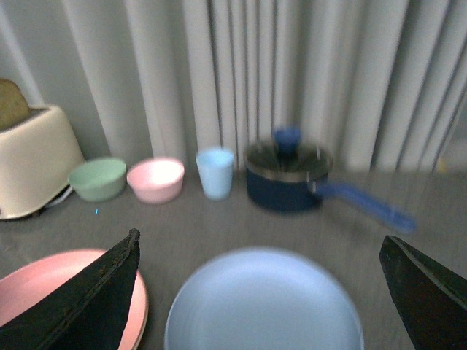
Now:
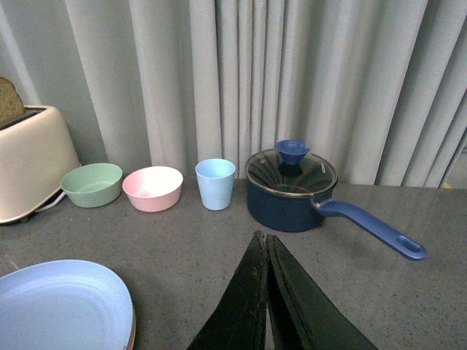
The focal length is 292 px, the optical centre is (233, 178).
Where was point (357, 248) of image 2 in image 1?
[353, 228]
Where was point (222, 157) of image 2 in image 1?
[222, 147]
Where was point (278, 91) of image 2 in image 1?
[272, 81]
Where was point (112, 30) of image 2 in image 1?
[109, 30]
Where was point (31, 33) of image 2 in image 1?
[32, 36]
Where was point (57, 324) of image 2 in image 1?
hidden
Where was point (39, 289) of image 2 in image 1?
[55, 276]
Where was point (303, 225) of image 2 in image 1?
[301, 209]
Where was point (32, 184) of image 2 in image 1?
[41, 181]
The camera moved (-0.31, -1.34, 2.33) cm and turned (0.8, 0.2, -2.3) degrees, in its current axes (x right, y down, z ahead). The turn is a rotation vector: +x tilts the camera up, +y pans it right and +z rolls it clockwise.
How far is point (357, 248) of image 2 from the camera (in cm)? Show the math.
Same point in image 1: (353, 228)
Lens distortion: small
Without the rotation = (353, 228) rotated by (-0.8, -0.2, 2.3) degrees = (350, 237)
Disparity in y = 237 - 248 = -11 px
Pixels from centre = 237 - 178 = 59 px
Depth = (focal length * move down - pixels from centre * move ahead) / disparity = (292 * (-1.34) - 59 * 2.33) / (-11) = (-391.28 - 137.47) / (-11) = -528.75 / (-11) = 48.1 cm
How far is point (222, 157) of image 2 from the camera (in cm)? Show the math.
Same point in image 1: (222, 147)
Lens distortion: small
Without the rotation = (222, 147) rotated by (-0.8, -0.2, 2.3) degrees = (222, 151)
Disparity in y = 151 - 157 = -6 px, too small to triangulate
Estimated depth: about 65.2 cm
